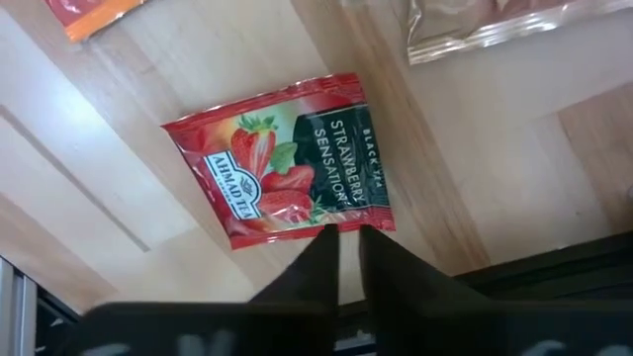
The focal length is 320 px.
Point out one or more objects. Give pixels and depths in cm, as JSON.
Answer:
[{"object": "red strawberry sachet", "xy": [282, 163], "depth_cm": 12.3}, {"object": "tan sachet", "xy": [495, 31], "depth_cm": 9.2}]

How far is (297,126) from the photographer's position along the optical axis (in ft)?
0.38

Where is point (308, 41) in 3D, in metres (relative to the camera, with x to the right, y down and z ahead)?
(-0.003, -0.046, 0.105)

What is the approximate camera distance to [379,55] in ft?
0.34

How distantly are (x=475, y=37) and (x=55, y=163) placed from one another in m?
0.19

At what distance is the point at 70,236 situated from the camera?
0.602ft

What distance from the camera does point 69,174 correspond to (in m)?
0.16

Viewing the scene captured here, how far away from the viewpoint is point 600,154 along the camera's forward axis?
0.352ft

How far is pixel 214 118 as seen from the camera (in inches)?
4.69

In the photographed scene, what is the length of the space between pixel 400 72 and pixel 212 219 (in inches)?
4.18

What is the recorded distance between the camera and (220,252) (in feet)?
0.55

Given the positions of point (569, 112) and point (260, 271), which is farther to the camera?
point (260, 271)

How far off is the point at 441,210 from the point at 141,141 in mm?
130

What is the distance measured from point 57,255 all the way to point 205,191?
0.14 m

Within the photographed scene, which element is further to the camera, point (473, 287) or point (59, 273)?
point (59, 273)

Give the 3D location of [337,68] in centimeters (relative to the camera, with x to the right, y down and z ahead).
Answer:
(0.7, -3.7, 10.8)

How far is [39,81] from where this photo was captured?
13.2 centimetres

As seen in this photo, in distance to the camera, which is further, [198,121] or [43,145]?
[43,145]
